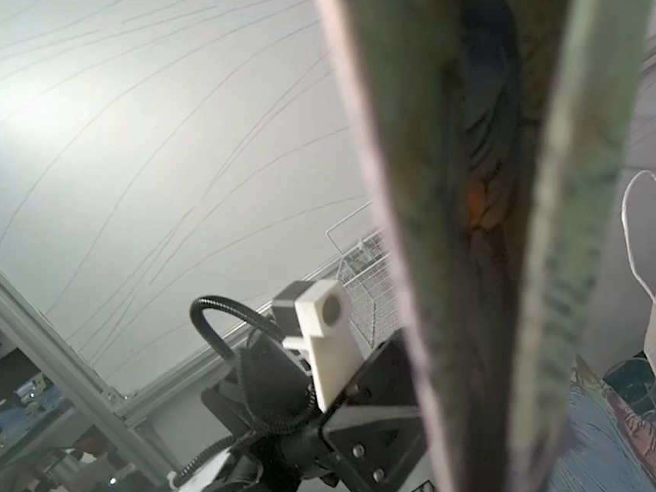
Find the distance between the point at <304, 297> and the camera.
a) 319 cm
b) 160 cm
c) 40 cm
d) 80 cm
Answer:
c
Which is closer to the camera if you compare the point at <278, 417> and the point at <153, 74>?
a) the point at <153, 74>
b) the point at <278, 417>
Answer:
b
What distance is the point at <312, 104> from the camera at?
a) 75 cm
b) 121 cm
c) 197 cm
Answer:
a
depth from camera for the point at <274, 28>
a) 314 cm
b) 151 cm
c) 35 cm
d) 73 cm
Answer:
d
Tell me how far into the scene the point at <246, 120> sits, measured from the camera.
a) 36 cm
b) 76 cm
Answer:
b
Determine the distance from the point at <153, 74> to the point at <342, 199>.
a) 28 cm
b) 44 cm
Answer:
a
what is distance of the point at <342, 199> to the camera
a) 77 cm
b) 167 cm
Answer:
a
